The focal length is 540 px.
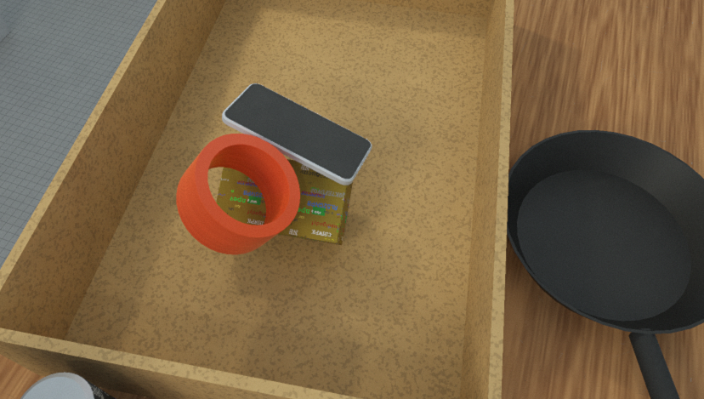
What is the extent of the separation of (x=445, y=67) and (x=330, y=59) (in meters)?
0.157

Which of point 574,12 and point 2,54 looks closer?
point 574,12

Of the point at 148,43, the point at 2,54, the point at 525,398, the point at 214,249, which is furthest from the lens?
the point at 2,54

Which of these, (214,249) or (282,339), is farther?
(282,339)

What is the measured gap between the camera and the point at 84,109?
161.4 centimetres

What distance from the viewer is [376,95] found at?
0.697m

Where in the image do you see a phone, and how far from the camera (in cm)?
[298,133], 52.8 cm

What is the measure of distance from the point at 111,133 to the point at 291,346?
0.280 m

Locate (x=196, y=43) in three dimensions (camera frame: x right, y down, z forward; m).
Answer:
(-0.206, -0.207, 0.714)

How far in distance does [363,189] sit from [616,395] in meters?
0.326

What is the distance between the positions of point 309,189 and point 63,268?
24.0 centimetres

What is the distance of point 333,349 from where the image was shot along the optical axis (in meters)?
0.519

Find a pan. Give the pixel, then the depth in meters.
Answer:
(616, 238), 0.590 meters

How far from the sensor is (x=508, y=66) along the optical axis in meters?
0.565

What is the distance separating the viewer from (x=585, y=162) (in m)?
0.634

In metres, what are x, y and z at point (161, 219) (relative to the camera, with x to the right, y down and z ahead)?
(-0.210, 0.022, 0.592)

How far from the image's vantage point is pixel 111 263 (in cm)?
56.3

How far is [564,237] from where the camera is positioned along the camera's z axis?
0.589m

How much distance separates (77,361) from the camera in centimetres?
41.3
